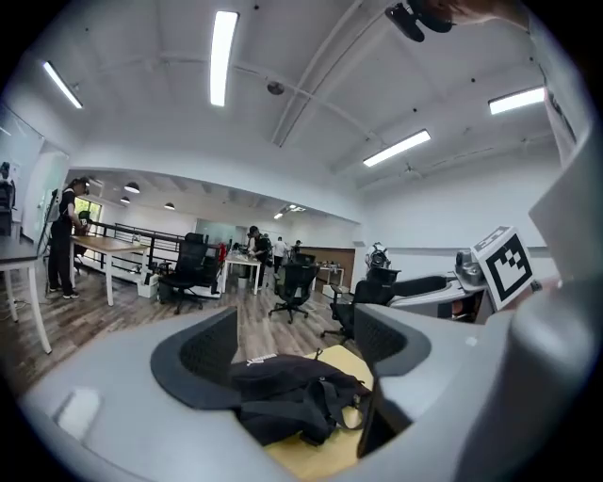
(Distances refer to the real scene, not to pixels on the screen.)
As the crow flies, point column 423, row 215 to point column 197, row 209 is 23.0 feet.
Measured from the camera, point column 343, row 365 is 1.4 feet away.
The range from the camera to point column 198, row 120 is 7.3 feet.
Looking through the camera, point column 212, row 262 is about 8.4 feet away.
In this image, the depth of point column 423, row 215 is roughly 8.6 feet.
In the depth comparison of point column 197, row 209 and point column 308, row 230, the closer one is point column 197, row 209.
